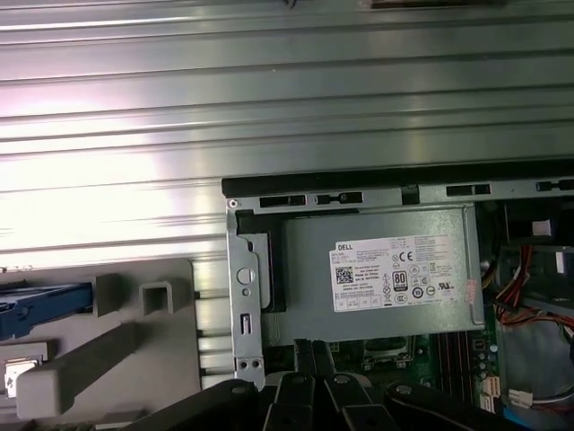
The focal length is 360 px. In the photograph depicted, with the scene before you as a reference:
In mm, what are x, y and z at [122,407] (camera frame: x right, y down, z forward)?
(-168, 191, 358)

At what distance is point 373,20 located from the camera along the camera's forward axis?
0.39 metres

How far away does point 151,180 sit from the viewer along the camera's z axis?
1.232ft

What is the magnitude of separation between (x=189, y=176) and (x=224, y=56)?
13.7cm

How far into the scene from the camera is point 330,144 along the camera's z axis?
38.3 centimetres

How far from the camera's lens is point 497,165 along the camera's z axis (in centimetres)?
21.4

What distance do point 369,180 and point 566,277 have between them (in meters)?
0.30

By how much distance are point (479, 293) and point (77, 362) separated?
0.911 ft

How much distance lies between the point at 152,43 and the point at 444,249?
363 millimetres

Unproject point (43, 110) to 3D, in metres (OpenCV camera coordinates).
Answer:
(-0.262, -0.117, 0.377)

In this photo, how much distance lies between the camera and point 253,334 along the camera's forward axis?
20.0cm

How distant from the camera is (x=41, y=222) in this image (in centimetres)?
37.0

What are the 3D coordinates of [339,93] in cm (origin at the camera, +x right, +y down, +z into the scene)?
(5.7, -13.8, 38.7)

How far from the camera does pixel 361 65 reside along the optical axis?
38.9 cm

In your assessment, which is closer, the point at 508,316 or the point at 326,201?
the point at 326,201

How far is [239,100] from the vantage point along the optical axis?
0.38 metres

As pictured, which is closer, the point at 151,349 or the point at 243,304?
the point at 243,304

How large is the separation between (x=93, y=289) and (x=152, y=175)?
128mm

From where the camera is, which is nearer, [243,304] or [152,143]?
[243,304]

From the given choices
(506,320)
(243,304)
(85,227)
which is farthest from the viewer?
(85,227)

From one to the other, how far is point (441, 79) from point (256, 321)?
343mm

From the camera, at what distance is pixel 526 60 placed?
0.40 meters

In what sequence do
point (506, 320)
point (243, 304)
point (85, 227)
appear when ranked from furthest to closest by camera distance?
point (85, 227)
point (506, 320)
point (243, 304)
